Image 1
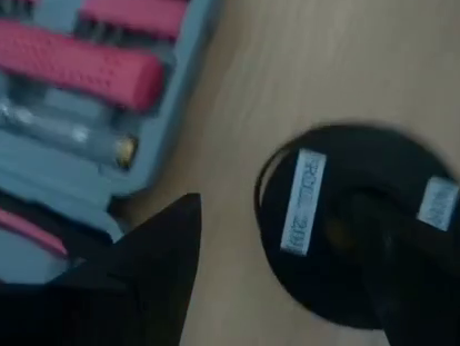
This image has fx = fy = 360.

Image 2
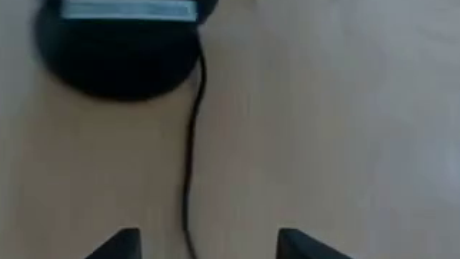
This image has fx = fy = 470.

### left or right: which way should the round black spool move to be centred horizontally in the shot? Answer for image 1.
Left.

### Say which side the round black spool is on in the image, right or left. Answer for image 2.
Left.

